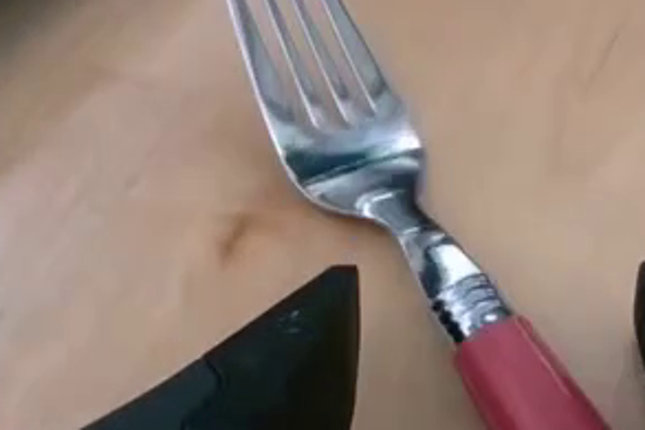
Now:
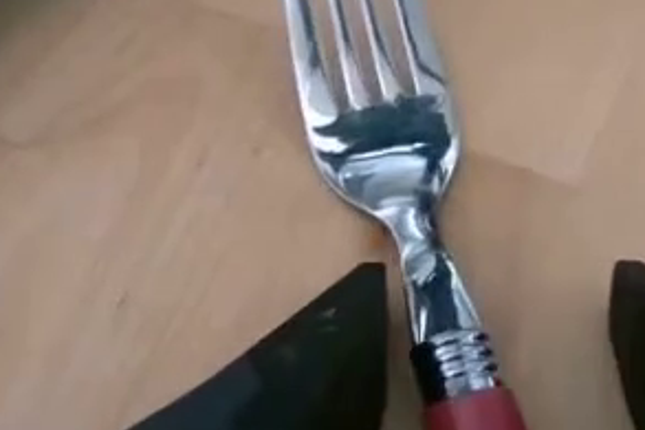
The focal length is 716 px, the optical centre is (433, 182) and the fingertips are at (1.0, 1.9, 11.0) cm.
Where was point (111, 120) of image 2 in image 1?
[12, 166]
